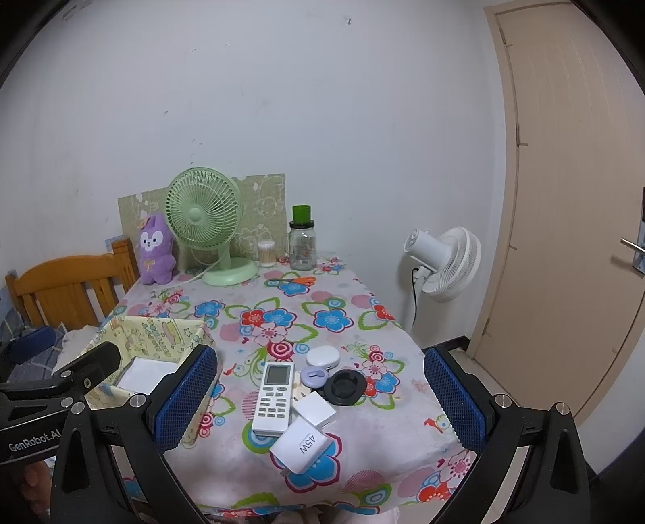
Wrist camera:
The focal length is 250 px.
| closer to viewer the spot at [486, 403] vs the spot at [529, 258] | spot at [486, 403] |
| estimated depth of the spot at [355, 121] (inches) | 28.2 |
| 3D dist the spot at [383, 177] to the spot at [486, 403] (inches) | 34.5 |
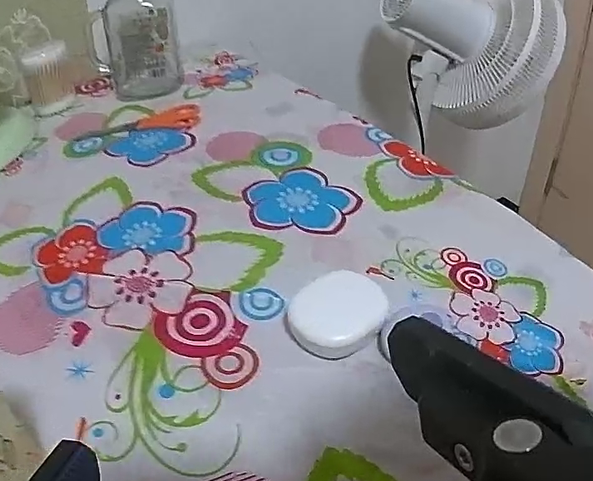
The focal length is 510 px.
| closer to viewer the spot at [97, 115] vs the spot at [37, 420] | spot at [37, 420] |
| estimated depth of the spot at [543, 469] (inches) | 2.2 |
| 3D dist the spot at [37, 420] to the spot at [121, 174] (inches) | 9.3 |
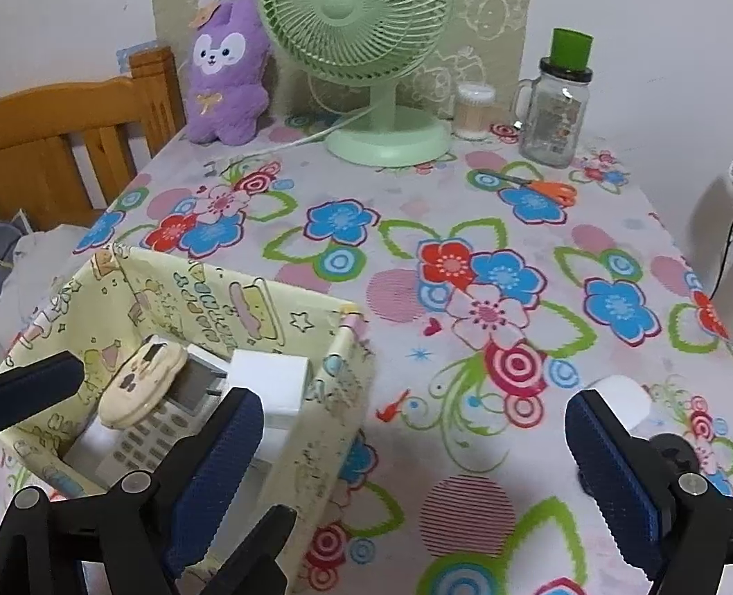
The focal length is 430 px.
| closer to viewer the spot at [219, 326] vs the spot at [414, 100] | spot at [219, 326] |
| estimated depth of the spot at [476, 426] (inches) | 10.8 |
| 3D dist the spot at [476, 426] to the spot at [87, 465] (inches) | 11.0 |
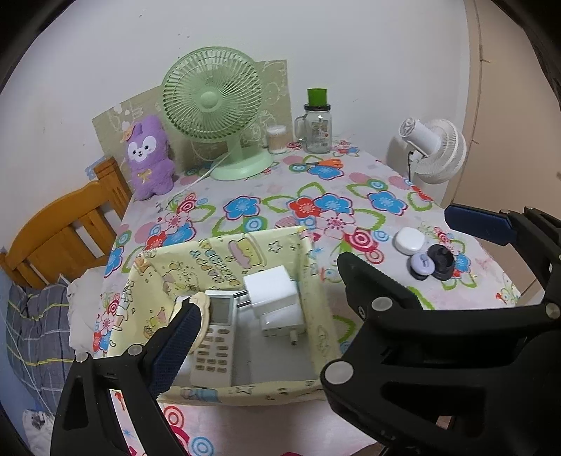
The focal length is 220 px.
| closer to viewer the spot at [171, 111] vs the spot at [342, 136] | spot at [171, 111] |
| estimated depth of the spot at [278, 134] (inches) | 21.9 |
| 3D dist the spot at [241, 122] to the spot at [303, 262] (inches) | 13.6 |
